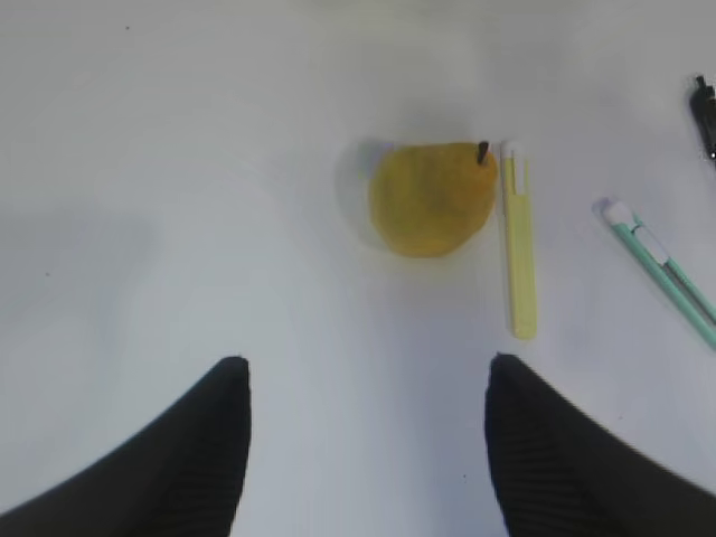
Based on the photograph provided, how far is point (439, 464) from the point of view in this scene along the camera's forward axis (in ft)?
1.133

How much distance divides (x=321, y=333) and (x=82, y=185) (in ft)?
0.575

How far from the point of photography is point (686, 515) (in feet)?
0.211

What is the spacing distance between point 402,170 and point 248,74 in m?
0.131

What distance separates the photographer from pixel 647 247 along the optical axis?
0.362 m

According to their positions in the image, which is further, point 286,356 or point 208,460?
point 286,356

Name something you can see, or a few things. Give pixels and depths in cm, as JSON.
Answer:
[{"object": "yellow knife", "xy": [517, 239], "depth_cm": 35.9}]

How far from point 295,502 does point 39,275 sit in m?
0.207

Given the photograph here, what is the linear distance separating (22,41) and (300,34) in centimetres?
17.6

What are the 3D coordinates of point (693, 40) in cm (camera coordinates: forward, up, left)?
(39.4, 14.9, -23.7)

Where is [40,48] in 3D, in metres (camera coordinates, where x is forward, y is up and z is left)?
(0.354, 0.128, 0.202)

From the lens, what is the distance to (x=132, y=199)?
1.137 ft

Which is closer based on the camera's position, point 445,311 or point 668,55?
point 445,311

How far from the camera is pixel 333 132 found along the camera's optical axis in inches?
14.31

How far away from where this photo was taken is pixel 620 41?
389 mm

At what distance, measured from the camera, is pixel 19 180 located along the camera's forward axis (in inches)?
13.47

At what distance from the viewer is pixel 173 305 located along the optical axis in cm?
34.2
